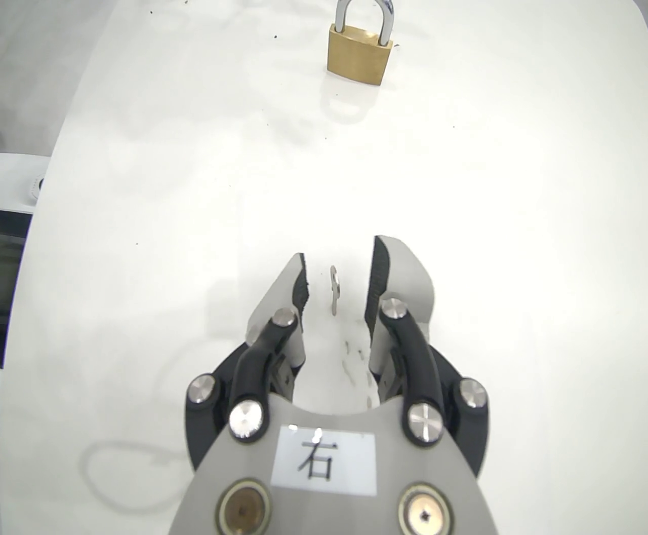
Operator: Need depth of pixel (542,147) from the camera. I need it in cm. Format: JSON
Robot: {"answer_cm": 18.6}
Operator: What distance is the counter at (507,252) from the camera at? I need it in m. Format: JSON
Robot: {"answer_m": 0.169}
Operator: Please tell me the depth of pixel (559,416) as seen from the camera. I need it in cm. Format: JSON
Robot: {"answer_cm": 15.1}
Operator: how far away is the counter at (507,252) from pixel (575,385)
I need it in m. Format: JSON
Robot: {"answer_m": 0.107}
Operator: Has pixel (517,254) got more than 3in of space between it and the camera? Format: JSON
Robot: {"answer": true}
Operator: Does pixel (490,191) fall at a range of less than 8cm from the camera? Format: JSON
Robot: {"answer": false}
